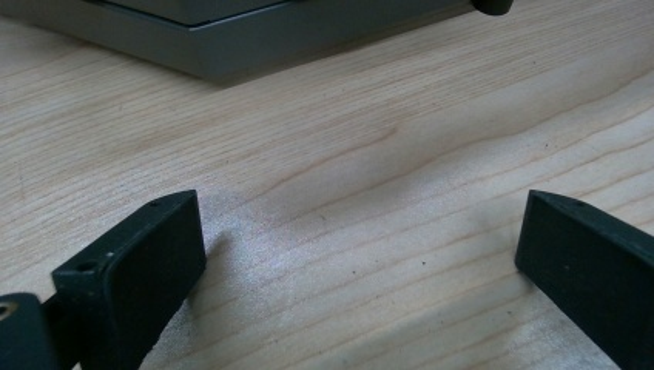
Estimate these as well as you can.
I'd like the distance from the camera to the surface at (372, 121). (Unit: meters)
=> 0.120 meters.
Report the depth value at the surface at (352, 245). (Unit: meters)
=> 0.100 meters.
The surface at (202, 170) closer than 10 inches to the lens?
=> Yes.
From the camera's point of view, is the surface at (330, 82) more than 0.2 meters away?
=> No.
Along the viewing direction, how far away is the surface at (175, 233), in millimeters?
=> 72 millimeters.
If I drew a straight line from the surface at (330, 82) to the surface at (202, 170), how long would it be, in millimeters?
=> 58 millimeters.
